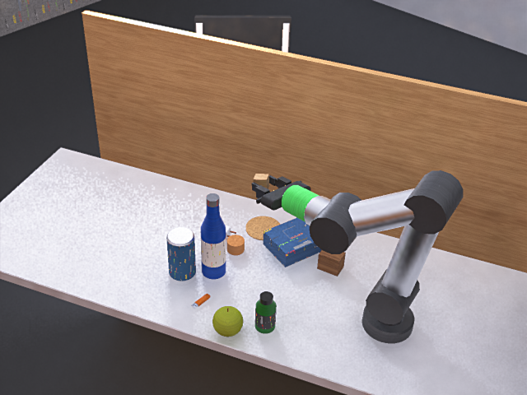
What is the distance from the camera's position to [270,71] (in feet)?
6.648

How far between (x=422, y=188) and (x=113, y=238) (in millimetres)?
856

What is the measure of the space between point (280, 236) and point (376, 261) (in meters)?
0.252

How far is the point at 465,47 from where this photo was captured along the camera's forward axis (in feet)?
16.056

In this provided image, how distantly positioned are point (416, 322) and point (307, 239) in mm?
338

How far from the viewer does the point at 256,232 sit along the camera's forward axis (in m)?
1.921

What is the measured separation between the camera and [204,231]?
170.4cm

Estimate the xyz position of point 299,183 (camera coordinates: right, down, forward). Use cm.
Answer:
(7.9, -3.0, 161.5)

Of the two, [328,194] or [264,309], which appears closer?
[264,309]

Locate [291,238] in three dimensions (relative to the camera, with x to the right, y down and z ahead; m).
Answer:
(0.069, 0.102, 1.845)

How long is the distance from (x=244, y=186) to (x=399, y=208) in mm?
948

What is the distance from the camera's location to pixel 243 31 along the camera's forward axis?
10.549 ft

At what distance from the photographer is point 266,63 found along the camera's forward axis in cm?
201.8

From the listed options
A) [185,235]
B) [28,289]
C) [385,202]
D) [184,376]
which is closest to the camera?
[385,202]

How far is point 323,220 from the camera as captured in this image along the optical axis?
1.431m

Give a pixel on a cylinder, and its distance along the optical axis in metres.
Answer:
(235, 244), 1.841 metres

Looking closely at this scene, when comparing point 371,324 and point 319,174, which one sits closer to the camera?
point 371,324

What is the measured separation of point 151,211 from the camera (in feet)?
6.499
